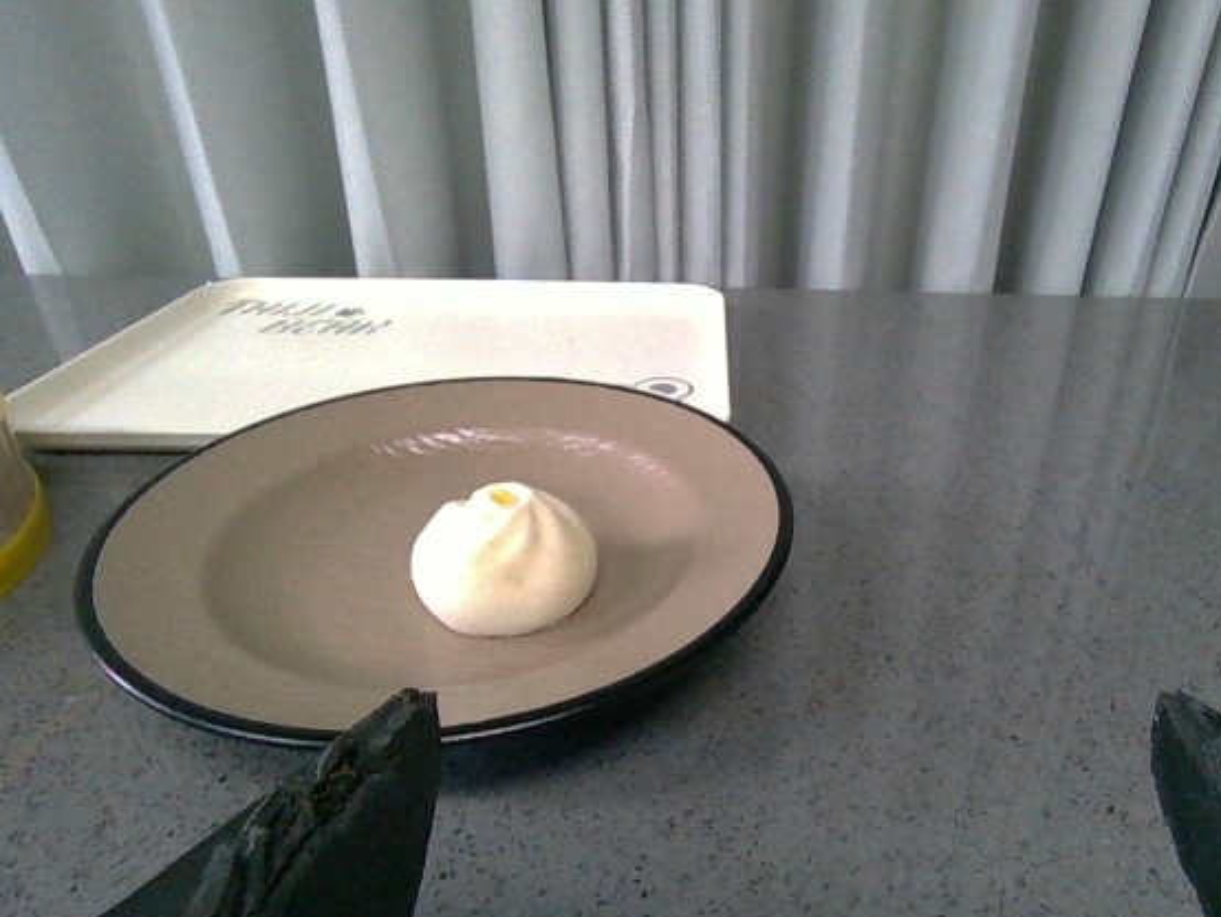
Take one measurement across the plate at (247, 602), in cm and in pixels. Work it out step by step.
Real size: about 21.0 cm
Opposite edges: (82, 565), (785, 554)
Size in pixels = sqrt((785 - 82)^2 + (565 - 554)^2) = 703 px
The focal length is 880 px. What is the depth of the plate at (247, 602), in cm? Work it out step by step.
Depth = focal length * real size / size in pixels = 880 * 21.0 / 703 = 26.3 cm
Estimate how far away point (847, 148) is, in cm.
65.5
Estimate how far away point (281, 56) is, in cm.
65.0
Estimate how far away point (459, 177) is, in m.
0.70
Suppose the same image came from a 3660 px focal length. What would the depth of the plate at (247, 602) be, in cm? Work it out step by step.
Depth = focal length * real size / size in pixels = 3660 * 21.0 / 703 = 109.3 cm
